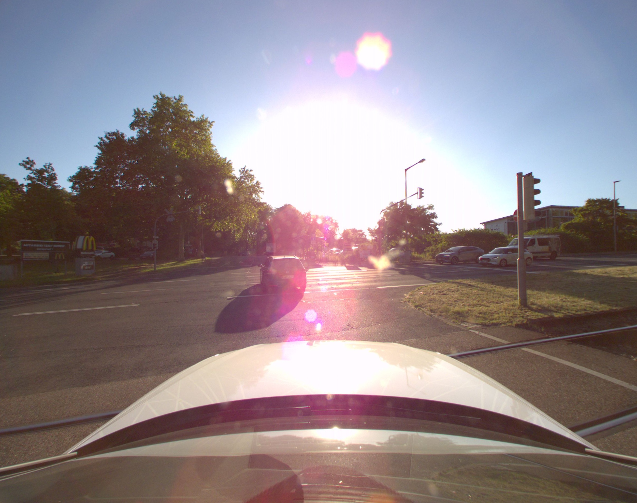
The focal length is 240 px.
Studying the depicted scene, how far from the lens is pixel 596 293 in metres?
7.07

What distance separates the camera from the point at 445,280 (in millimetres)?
12099

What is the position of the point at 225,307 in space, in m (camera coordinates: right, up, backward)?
(-2.97, -1.74, -7.31)

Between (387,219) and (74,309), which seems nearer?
(74,309)

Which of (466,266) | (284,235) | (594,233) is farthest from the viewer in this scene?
(284,235)

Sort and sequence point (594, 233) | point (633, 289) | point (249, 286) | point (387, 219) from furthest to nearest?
point (594, 233) → point (387, 219) → point (249, 286) → point (633, 289)

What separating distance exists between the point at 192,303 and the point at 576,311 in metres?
10.7

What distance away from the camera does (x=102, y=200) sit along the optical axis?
2551 centimetres

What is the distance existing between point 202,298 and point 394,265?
18167 mm

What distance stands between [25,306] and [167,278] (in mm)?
10020

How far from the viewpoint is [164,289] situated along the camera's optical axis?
12.0 metres

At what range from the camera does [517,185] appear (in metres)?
5.93

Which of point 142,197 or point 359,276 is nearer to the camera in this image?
point 359,276

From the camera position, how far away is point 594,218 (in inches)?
1451

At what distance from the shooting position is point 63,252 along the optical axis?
19.7 metres

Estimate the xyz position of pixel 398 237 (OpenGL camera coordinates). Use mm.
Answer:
(9540, 1542, -30007)

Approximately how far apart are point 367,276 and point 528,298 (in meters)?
8.53

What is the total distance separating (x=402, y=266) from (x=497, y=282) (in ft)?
42.7

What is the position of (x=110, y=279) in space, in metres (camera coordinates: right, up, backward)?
(-17.31, -2.35, -19.45)

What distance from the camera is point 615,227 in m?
33.8

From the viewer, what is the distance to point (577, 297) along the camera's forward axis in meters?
6.71

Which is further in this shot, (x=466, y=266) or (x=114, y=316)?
(x=466, y=266)

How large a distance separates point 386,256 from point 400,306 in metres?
21.2
